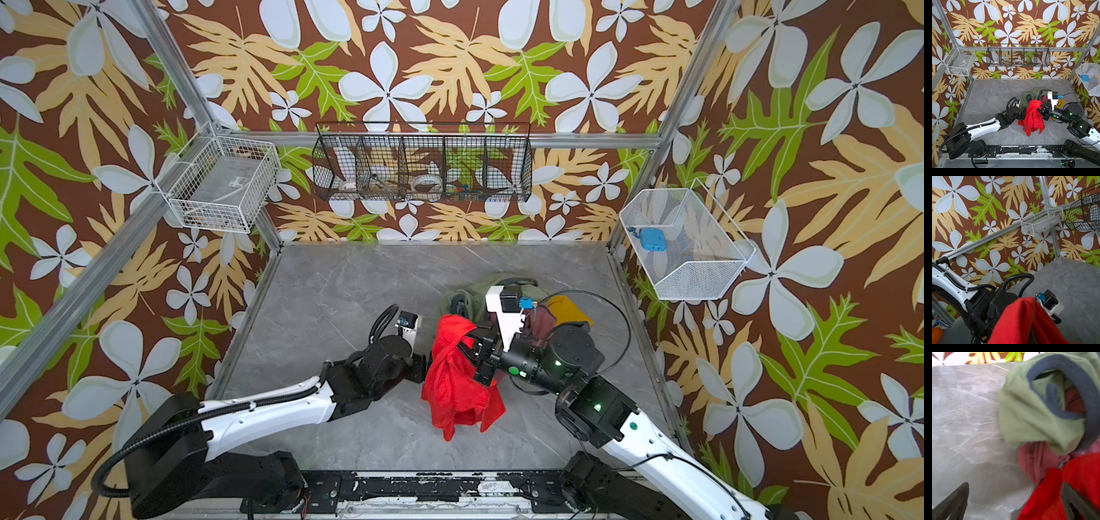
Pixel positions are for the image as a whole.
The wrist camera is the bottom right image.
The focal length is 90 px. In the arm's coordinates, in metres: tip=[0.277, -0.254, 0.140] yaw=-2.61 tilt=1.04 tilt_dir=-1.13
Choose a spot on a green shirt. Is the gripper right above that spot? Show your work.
Green shirt: pixel (1034, 417)
Where the gripper would land: (1005, 495)
Error right in the image: about 0.023 m
Error up in the image: about 0.077 m
Image right, in the arm's axes = (cos(yaw), sin(yaw)) = (cos(-2.61), sin(-2.61)) = (-0.862, -0.507)
Image up, in the arm's axes = (-sin(yaw), cos(yaw)) = (0.507, -0.862)
Move = error right * image right + error up * image up = 0.023 * (-0.862, -0.507) + 0.077 * (0.507, -0.862) = (0.019, -0.078) m
Goal = tip + move = (0.277, -0.254) + (0.019, -0.078) = (0.296, -0.332) m
Distance to move = sqrt(0.019^2 + (-0.078)^2) = 0.080 m
Lined up (within 0.02 m)? 0.080 >= 0.02, so no
